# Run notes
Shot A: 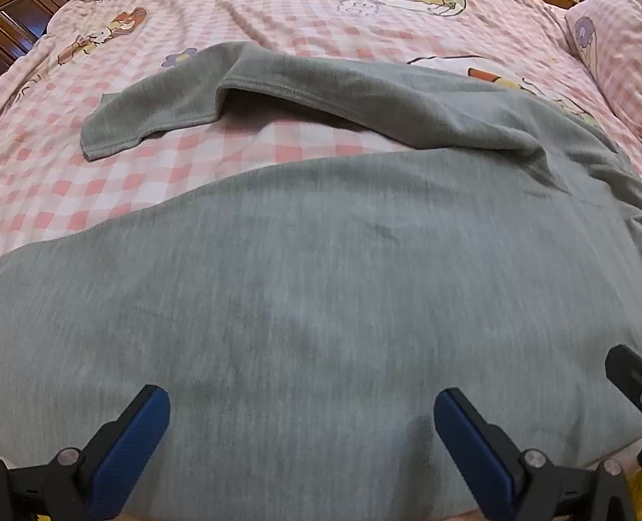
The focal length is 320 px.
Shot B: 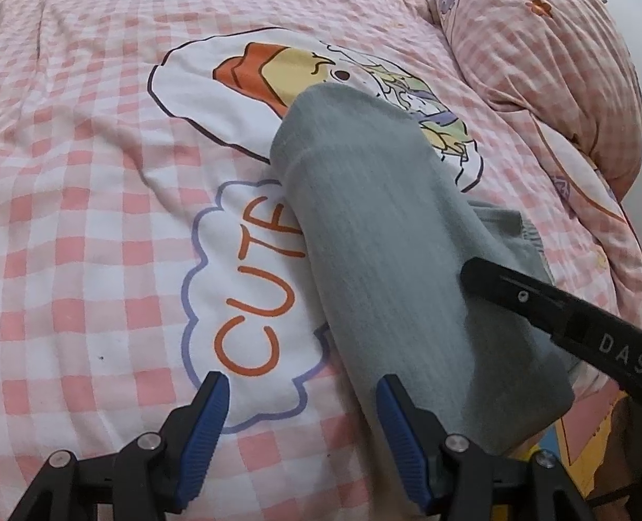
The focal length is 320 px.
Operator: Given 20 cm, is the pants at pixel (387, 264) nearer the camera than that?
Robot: Yes.
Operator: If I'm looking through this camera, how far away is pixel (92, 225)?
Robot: Approximately 13.6 cm.
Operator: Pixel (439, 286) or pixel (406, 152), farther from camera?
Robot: Pixel (406, 152) is further away.
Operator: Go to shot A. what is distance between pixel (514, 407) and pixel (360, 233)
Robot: Estimated: 11.3 cm.
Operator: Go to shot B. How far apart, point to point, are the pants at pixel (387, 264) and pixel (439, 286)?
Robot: I get 2.9 cm.
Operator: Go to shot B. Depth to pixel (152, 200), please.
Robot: Somewhere near 15.9 cm.
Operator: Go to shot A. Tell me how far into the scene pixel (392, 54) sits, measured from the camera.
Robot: Depth: 32.4 cm.
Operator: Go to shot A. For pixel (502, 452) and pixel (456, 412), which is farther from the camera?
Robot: Farther: pixel (456, 412)
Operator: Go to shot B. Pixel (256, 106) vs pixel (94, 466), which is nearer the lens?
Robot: Closer: pixel (94, 466)
